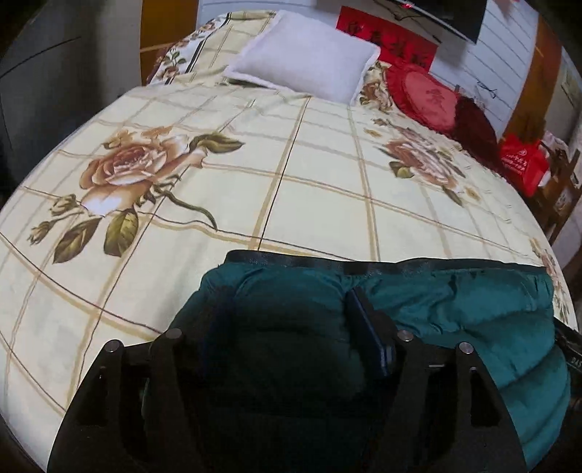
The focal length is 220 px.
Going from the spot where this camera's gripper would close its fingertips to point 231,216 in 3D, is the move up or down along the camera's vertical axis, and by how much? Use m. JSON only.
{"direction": "up", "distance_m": 0.054}

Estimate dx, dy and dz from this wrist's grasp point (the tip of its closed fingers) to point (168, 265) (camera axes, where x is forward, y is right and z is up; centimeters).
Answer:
(2.3, -9.1, 1.4)

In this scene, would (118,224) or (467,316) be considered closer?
(467,316)

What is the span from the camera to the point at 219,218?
191 millimetres

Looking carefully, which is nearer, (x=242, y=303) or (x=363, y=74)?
(x=242, y=303)

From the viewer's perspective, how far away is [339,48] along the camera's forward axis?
49.6cm

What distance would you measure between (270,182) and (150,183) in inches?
5.31

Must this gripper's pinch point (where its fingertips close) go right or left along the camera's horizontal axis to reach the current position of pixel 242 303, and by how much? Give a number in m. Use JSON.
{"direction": "left", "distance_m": 0.024}

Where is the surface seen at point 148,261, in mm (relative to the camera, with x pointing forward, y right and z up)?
(152, -110, -18)

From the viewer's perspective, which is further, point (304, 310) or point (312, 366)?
point (304, 310)

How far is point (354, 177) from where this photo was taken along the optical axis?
0.884 ft

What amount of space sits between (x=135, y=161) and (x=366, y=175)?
0.307 metres

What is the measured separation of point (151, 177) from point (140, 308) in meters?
0.155

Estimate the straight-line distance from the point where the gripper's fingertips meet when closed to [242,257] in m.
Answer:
0.036

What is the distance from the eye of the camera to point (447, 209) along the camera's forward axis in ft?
0.905

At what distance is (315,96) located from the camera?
0.516 metres

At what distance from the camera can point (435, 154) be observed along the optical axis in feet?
1.378

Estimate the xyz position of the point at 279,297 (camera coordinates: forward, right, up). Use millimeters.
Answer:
(118, -5, -32)

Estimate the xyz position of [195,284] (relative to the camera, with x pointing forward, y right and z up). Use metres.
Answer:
(0.148, -0.066, -0.033)

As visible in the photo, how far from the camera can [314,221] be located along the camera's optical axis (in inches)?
8.24

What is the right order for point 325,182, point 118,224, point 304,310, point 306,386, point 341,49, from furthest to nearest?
point 341,49 > point 325,182 > point 118,224 > point 304,310 > point 306,386

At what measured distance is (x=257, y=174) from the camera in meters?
0.241

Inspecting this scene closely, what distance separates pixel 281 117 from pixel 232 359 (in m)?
0.385

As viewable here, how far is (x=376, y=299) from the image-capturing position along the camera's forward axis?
0.435 feet

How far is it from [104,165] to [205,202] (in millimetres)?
186

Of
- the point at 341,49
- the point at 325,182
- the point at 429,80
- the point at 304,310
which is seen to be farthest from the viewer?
the point at 429,80

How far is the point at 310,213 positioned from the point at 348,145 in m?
0.187
